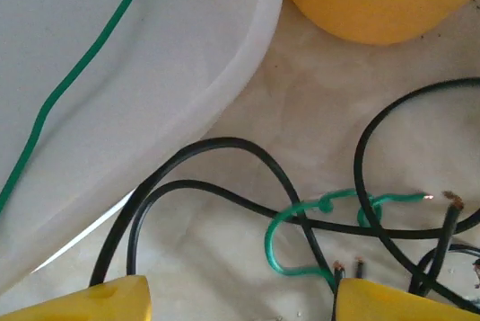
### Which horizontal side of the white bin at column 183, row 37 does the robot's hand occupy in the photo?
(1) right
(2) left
(1) right

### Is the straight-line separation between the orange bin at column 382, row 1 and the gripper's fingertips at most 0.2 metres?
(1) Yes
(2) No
(1) Yes

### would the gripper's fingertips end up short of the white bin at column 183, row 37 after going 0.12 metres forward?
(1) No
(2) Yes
(1) No

